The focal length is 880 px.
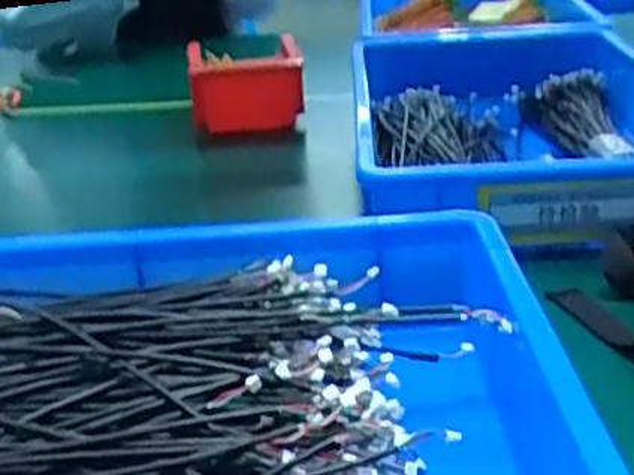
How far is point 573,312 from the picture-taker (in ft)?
1.907

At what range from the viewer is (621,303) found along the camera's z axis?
587mm

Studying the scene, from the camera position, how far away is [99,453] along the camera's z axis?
37.4cm

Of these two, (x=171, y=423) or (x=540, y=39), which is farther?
(x=540, y=39)

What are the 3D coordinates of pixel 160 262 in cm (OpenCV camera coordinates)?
(-9.8, 1.6, 55.3)

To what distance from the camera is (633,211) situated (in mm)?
641

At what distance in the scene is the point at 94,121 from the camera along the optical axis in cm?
110.9

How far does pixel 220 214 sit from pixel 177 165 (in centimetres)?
8.7

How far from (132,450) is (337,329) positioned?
0.122 metres

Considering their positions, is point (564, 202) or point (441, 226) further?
point (564, 202)

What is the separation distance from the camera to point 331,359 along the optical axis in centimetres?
42.7

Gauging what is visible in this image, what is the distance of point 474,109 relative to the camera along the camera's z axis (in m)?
1.086

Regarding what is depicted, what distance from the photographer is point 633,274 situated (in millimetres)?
605

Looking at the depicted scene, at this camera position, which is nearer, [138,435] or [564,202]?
[138,435]

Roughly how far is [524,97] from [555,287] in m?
0.534

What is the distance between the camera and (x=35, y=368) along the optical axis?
43.4 cm

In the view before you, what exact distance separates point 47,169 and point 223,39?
0.673 m

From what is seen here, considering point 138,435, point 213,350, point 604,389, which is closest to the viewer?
point 138,435

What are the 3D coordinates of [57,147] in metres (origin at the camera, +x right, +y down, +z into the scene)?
(-0.347, -0.121, 1.173)

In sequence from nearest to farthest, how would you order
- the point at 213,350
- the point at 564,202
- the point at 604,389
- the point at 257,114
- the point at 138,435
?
the point at 138,435, the point at 213,350, the point at 604,389, the point at 564,202, the point at 257,114

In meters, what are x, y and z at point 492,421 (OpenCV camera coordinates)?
(0.095, 0.100, 0.477)

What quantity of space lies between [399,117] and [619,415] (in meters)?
0.522

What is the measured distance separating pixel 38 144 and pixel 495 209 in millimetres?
763
